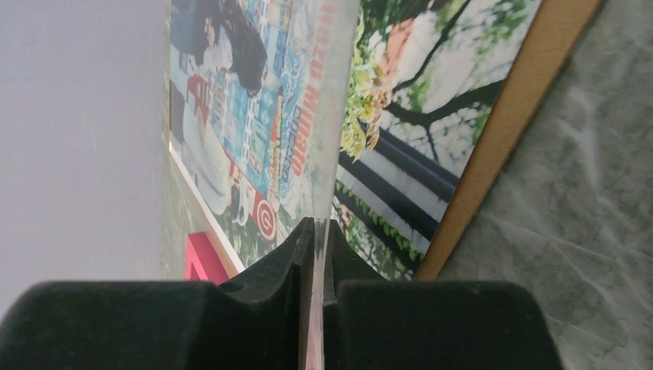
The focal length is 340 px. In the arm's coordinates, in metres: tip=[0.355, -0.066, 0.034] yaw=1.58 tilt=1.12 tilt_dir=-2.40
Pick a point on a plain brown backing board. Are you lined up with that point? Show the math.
Plain brown backing board: pixel (563, 17)
Where the gripper would land, going straight down: (351, 219)
Offset right in the image ~ 0.083 m
Offset up in the image ~ 0.069 m
Image right, in the arm's axes = (cos(yaw), sin(yaw)) = (cos(1.58), sin(1.58)) = (-0.009, 1.000)
Image up, in the arm's axes = (-sin(yaw), cos(yaw)) = (-1.000, -0.009)
Move = offset right * image right + offset up * image up = 0.083 * (-0.009, 1.000) + 0.069 * (-1.000, -0.009) = (-0.070, 0.082) m
Goal = tip + move = (0.355, -0.066) + (-0.070, 0.082) = (0.285, 0.016) m
Length of the move = sqrt((-0.070)**2 + 0.082**2) = 0.108 m
Lined up (within 0.02 m)? 0.108 >= 0.02, so no
